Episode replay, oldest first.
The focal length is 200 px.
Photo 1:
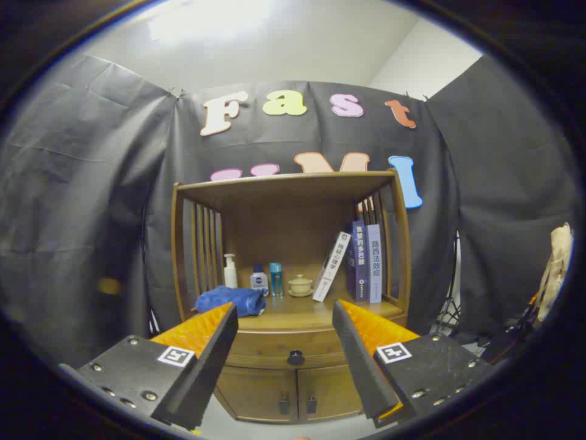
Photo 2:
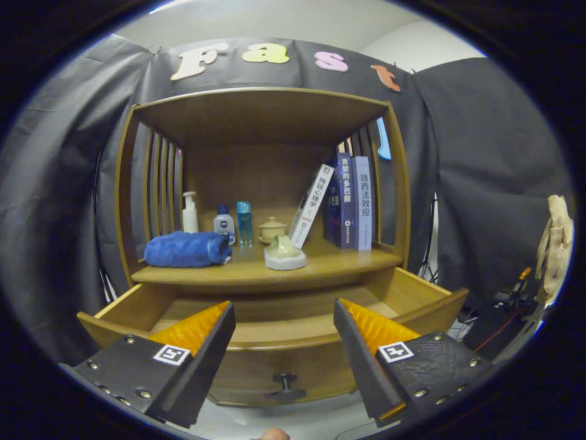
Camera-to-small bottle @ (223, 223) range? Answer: 22.0 in
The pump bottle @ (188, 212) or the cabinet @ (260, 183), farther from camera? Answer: The cabinet
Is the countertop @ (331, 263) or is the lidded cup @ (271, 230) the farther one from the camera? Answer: The lidded cup
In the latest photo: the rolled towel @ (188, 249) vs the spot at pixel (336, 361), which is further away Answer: The rolled towel @ (188, 249)
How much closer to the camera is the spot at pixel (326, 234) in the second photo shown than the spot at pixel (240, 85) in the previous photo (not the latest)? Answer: 13.9 in
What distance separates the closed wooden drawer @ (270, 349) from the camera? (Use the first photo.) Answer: 14.2 in
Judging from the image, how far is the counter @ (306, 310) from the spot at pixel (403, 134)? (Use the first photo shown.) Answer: 45.5 in
